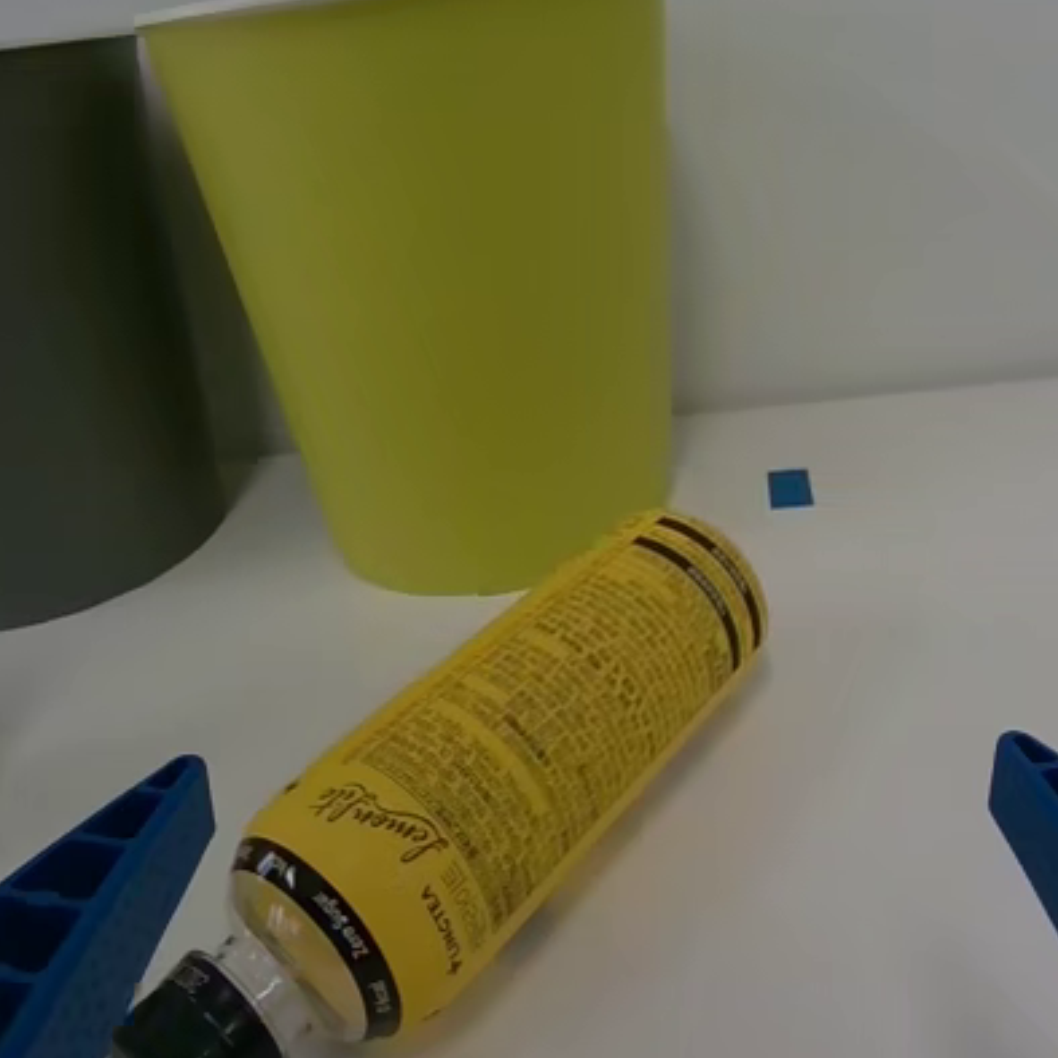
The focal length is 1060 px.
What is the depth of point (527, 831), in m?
0.246
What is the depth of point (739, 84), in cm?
49.8
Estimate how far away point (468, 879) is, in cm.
23.2
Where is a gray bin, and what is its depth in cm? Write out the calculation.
Pixel: (73, 334)
Opposite edges: (93, 41), (93, 602)
Size in the image = 602 - 41 = 561 px
True size ≈ 23.5 cm
Depth = focal length × true size / size in the image = 1060 × 23.5 / 561 = 44.4 cm
